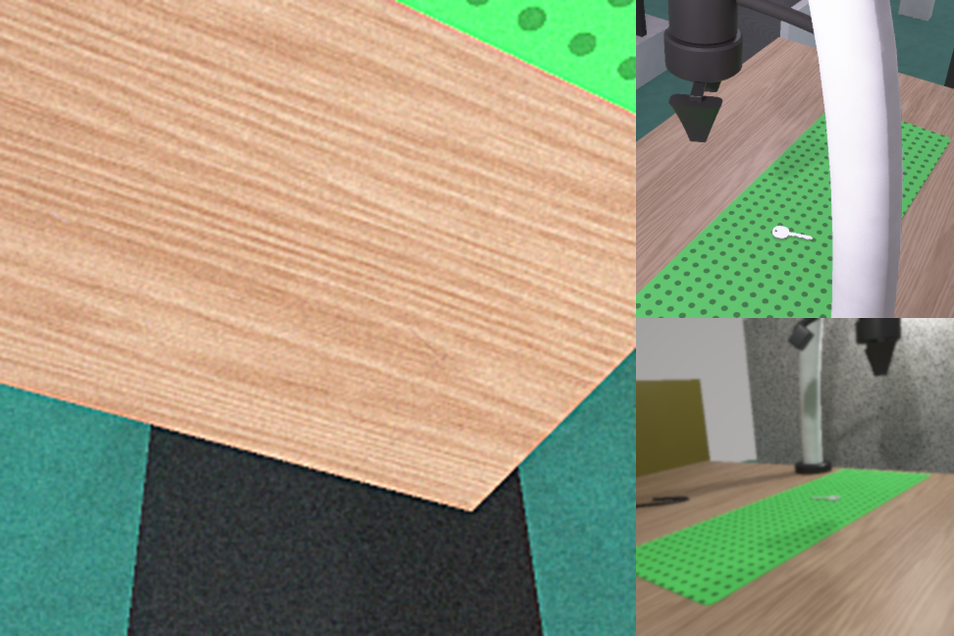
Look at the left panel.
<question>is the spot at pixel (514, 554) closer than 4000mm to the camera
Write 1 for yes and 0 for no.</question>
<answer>1</answer>
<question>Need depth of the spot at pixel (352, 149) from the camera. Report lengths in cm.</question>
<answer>~34.0cm</answer>
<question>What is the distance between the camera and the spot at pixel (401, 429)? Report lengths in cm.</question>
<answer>~43.6cm</answer>
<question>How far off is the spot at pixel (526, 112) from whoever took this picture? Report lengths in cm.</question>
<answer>~33.0cm</answer>
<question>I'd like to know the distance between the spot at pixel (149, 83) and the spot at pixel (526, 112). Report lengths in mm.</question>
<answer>~106mm</answer>
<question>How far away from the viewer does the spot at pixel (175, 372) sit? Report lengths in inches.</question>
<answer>~16.2in</answer>
